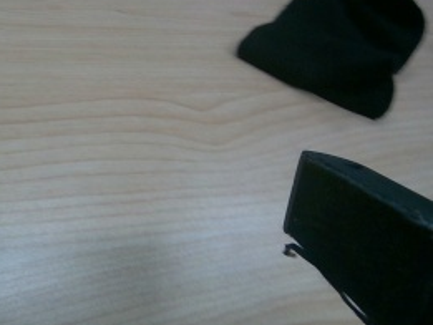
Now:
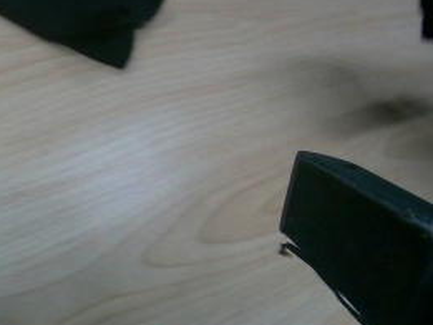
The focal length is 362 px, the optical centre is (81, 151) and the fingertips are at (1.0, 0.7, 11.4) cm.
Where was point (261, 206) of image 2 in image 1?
out of view
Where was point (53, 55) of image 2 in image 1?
[304, 100]
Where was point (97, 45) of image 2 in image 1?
[351, 96]
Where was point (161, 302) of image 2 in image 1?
out of view
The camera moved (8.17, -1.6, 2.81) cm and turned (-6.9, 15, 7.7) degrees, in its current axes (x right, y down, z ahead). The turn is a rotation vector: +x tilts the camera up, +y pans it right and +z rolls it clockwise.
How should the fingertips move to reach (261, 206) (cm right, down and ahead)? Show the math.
In image 1: out of view, so can't triangulate
Depth ≈ 16.9 cm
Right of the camera = (x - centre x) × depth / focal length = (261 - 81) × 16.9 / 362 = 8.4 cm
Down from the camera = (y - centre y) × depth / focal length = (206 - 151) × 16.9 / 362 = 2.6 cm
Offset = (right, down, depth) - fingertips = (8.4, 2.6, 16.9) - (1.0, 0.7, 11.4) = (7.4, 1.9, 5.5) cm
Would closing now pinch that exact spot? no
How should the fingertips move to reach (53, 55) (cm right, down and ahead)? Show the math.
In image 1: (304, 100)
Lens distortion: small
Without the rotation = (304, 100) rotated by (6.9, -15, -7.7) degrees = (183, 42)
Parallax in x = 183 - 53 = 130 px
Pixels from centre = 183 - 81 = 102 px
Depth = (focal length × move right - pixels from centre × move ahead) / parallax = (362 × 8.17 - 102 × 2.81) / 130 = (2957.54 - 286.62) / 130 = 2670.92 / 130 = 20.5 cm
Right of the camera = (x - centre x) × depth / focal length = (53 - 81) × 20.5 / 362 = -1.6 cm
Down from the camera = (y - centre y) × depth / focal length = (55 - 151) × 20.5 / 362 = -5.4 cm
Offset = (right, down, depth) - fingertips = (-1.6, -5.4, 20.5) - (1.0, 0.7, 11.4) = (-2.6, -6.1, 9.1) cm
Would closing now pinch that exact spot? no
